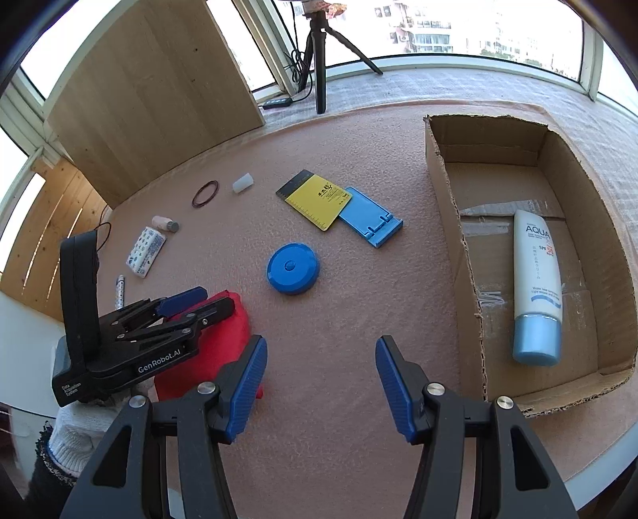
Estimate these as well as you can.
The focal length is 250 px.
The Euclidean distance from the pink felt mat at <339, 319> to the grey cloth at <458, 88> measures 18.2in.
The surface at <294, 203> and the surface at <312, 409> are 8.4in apart.
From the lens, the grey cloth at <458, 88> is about 11.7in away.
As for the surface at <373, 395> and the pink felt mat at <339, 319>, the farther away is the pink felt mat at <339, 319>.
